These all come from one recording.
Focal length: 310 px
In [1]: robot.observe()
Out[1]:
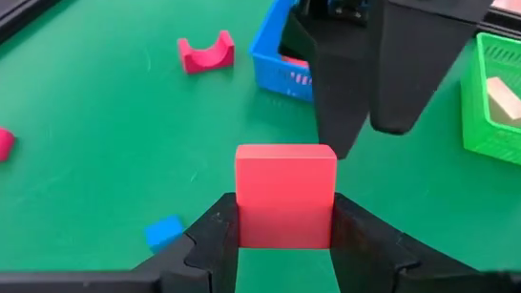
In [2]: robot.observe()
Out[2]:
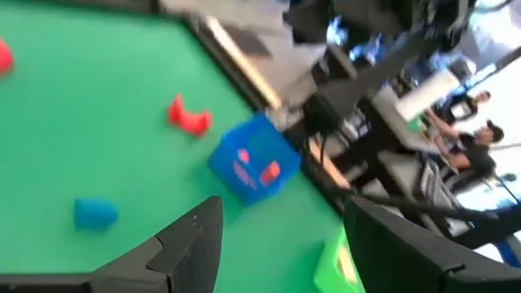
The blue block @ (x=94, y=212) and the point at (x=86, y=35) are 293 mm apart.
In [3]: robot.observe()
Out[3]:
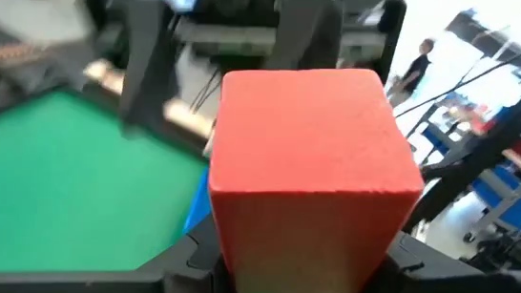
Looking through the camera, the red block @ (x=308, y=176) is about 47 mm away.
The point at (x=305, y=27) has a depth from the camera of 153 mm.
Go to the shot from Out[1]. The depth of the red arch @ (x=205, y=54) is 378 mm.
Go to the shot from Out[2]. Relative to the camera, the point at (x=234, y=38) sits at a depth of 3195 mm.
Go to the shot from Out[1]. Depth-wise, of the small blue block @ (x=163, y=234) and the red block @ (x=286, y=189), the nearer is the red block.
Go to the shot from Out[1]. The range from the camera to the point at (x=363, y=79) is 147 mm.
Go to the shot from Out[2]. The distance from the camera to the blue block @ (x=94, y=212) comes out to 276 mm.
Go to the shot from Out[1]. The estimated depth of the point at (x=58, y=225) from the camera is 255 mm.
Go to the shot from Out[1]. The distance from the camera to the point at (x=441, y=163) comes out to 329 mm.
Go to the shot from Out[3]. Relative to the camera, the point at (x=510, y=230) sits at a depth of 2990 mm.
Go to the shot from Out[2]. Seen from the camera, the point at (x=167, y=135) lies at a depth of 436 mm.
